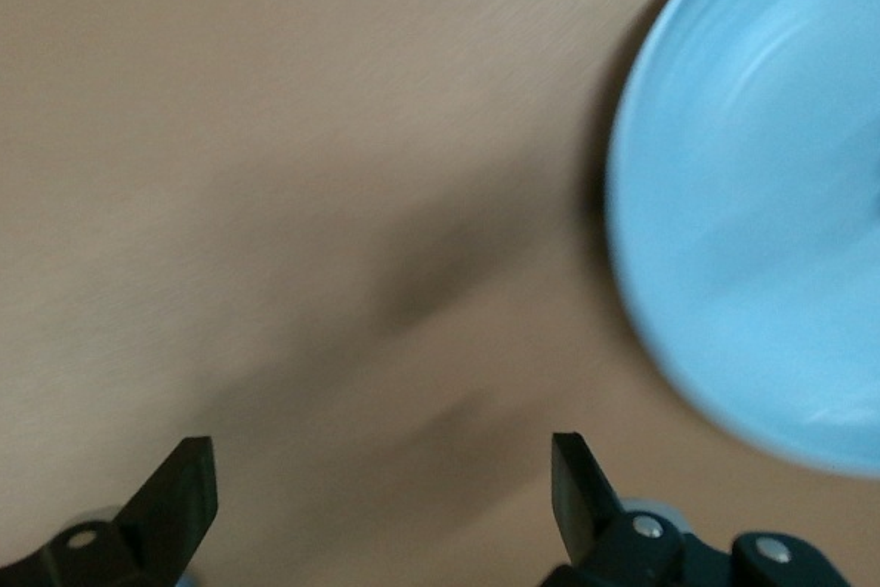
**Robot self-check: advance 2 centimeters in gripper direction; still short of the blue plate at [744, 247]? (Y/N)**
Y

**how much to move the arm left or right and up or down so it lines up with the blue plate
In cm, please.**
Needs 12.4 centimeters to the right and 5.1 centimeters up to point at the blue plate.

